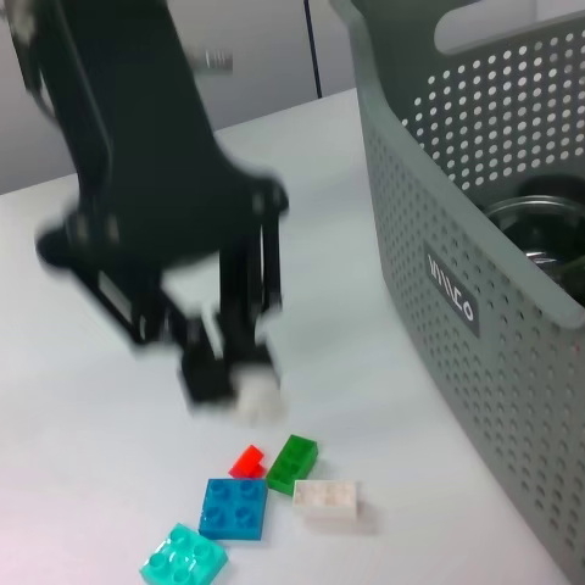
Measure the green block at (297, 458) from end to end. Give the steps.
Physical span ≈ 3.2 cm
Edges: (278, 490), (308, 440)
Span in pixels = √((308 - 278)² + (490 - 440)²) = 58 px
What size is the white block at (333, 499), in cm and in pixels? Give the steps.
Physical span ≈ 3.1 cm
Edges: (294, 498), (356, 500)
Span in pixels = √((356 - 294)² + (500 - 498)²) = 62 px
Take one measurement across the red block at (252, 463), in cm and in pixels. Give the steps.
Physical span ≈ 1.7 cm
Edges: (243, 478), (261, 452)
Span in pixels = √((261 - 243)² + (478 - 452)²) = 32 px
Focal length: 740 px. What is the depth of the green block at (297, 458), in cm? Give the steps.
Depth = focal length × physical span / span in pixels = 740 × 3.2 / 58 = 40.8 cm
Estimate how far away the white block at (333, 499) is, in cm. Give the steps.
Depth = focal length × physical span / span in pixels = 740 × 3.1 / 62 = 37.0 cm
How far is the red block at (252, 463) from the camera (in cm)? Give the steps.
Depth = focal length × physical span / span in pixels = 740 × 1.7 / 32 = 39.3 cm
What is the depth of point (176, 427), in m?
0.441
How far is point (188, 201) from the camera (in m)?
0.244
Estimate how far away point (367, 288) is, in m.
0.499
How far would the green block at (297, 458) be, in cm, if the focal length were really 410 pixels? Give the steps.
Depth = focal length × physical span / span in pixels = 410 × 3.2 / 58 = 22.6 cm
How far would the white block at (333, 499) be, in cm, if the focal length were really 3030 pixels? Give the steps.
Depth = focal length × physical span / span in pixels = 3030 × 3.1 / 62 = 151.5 cm
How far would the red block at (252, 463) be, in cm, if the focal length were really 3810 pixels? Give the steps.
Depth = focal length × physical span / span in pixels = 3810 × 1.7 / 32 = 202.4 cm
